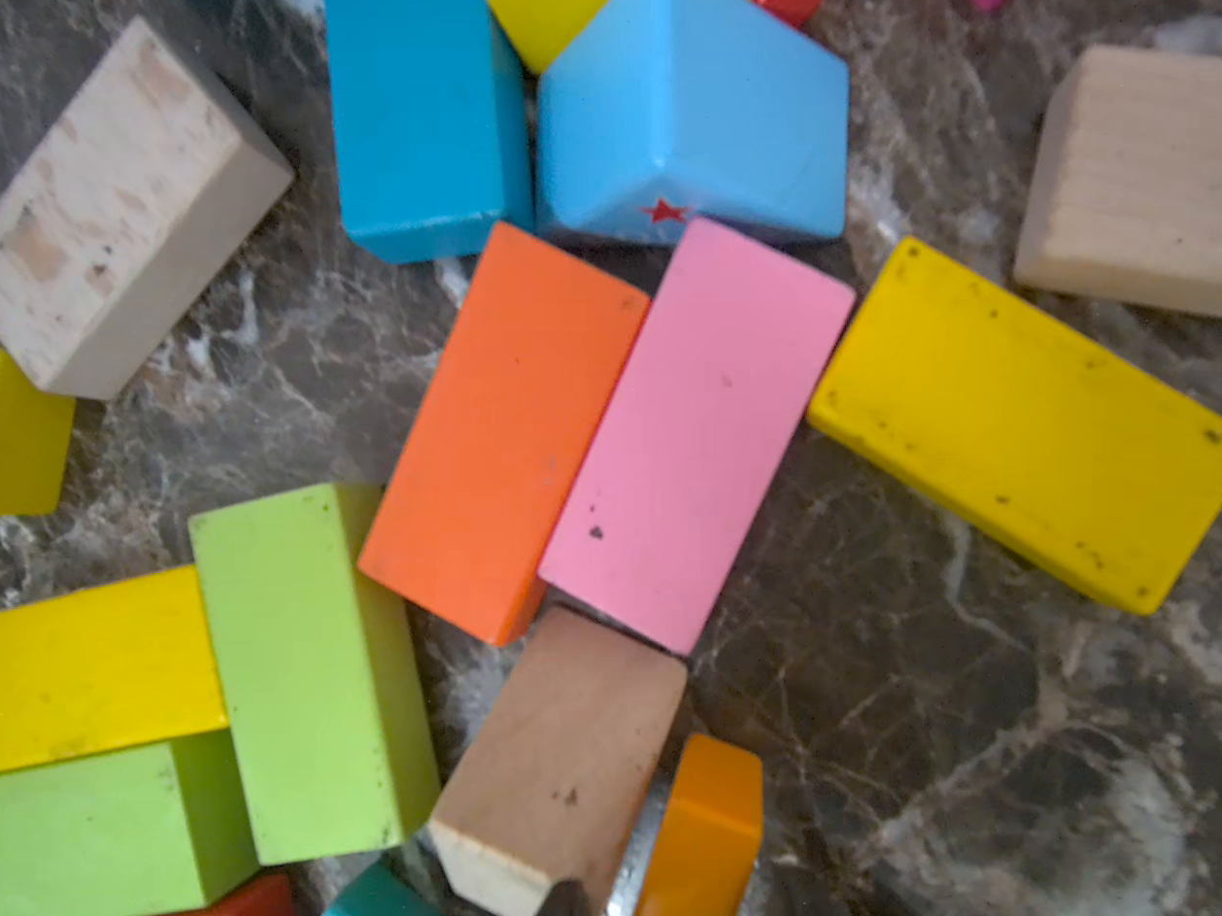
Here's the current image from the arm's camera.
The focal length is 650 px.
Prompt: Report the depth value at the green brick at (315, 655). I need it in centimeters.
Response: 11.5

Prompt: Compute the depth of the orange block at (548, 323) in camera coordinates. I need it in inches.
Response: 4.2

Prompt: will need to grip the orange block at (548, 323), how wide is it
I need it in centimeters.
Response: 2.8

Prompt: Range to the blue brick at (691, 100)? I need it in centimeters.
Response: 9.3

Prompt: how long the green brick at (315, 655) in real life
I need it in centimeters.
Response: 6.0

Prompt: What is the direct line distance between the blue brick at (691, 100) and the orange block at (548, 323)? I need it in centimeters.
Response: 3.7

